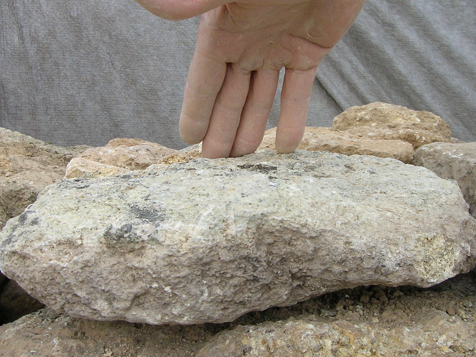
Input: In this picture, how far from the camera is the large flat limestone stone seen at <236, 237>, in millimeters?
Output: 489 millimeters
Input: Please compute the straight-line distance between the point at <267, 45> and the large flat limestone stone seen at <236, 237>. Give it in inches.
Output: 8.8 inches
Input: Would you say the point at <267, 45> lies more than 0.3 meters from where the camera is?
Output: Yes
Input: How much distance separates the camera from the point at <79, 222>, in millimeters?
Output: 505 millimeters
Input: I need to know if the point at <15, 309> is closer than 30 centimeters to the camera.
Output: No
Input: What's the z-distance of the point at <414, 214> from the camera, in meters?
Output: 0.541 meters
